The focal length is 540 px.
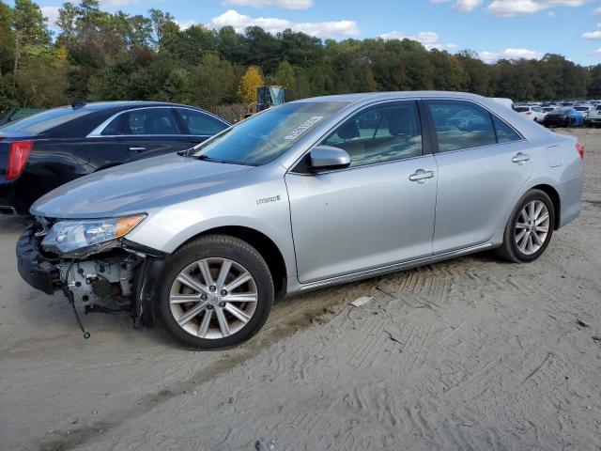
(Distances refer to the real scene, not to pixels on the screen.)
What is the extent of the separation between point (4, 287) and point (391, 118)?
11.7 ft

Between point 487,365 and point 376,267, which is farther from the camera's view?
point 376,267

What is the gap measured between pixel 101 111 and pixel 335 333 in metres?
4.47

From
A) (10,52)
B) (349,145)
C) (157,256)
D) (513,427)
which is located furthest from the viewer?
(10,52)

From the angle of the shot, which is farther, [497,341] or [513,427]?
[497,341]

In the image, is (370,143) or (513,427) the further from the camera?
(370,143)

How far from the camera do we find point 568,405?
280 centimetres

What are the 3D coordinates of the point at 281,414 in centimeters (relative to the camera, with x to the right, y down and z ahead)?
(-10, 98, 276)

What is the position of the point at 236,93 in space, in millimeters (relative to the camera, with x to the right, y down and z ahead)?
(-7579, -15545, 63188)

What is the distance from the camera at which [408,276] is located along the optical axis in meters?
4.73

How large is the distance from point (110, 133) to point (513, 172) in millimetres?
4603

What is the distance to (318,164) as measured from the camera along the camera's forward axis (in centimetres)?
358

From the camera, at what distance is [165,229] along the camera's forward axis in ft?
10.4

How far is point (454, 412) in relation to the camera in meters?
2.75

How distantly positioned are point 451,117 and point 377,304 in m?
1.67

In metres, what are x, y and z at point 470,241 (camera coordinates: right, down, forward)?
(1.41, 0.13, 4.47)

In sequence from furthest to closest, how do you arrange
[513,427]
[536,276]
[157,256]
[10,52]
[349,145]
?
[10,52] > [536,276] > [349,145] > [157,256] > [513,427]

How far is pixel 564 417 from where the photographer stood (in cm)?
270

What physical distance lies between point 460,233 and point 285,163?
167 cm

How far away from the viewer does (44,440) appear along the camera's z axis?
8.48 ft

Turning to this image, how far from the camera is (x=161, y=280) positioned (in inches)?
126

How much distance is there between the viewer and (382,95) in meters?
4.31

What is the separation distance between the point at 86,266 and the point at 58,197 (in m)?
0.71
